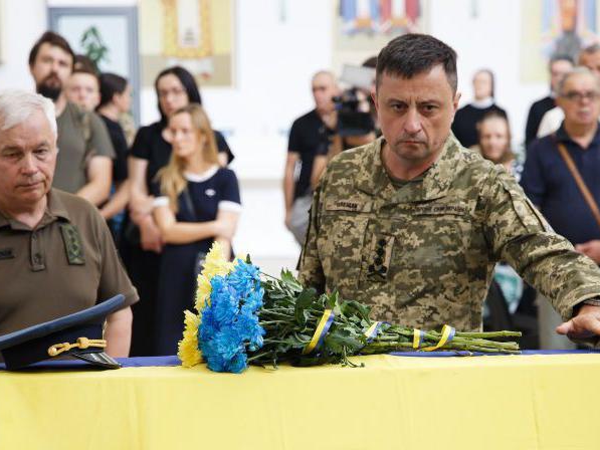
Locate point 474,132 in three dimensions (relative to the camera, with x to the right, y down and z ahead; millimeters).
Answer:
(1068, -568, 6830)

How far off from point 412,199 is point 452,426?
0.75 m

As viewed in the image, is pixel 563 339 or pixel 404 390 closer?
pixel 404 390

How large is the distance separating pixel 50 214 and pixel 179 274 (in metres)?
2.56

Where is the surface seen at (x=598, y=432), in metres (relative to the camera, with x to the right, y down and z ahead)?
(0.64, 0.44, 2.38)

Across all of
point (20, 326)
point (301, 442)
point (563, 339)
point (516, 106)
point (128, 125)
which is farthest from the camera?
point (516, 106)

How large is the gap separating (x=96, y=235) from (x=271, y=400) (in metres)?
1.13

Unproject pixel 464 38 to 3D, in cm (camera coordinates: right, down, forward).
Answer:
(163, -184, 1107)

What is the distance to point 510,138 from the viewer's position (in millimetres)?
6416

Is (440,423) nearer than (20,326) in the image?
Yes

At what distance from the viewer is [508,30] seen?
436 inches

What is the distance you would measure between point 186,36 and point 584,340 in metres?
9.17

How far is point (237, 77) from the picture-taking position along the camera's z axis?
36.7 ft

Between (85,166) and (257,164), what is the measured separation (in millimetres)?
5454

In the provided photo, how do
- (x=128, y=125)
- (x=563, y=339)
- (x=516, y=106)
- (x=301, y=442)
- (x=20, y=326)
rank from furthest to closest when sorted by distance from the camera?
(x=516, y=106) → (x=128, y=125) → (x=563, y=339) → (x=20, y=326) → (x=301, y=442)

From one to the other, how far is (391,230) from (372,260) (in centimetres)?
9

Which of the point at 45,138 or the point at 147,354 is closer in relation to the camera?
the point at 45,138

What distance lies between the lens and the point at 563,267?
104 inches

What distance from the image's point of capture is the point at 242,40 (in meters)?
11.2

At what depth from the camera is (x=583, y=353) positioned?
2.57 metres

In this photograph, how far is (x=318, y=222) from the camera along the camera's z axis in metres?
3.13

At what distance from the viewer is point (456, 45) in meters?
11.1

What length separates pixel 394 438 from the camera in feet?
7.67
